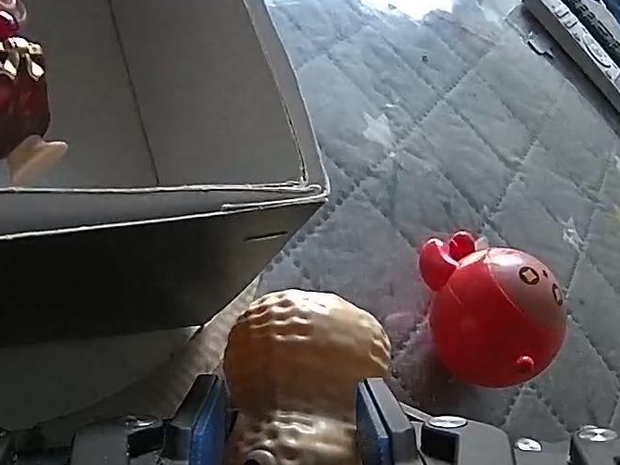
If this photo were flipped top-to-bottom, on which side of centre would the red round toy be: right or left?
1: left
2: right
2
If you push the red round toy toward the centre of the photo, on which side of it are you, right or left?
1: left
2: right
2
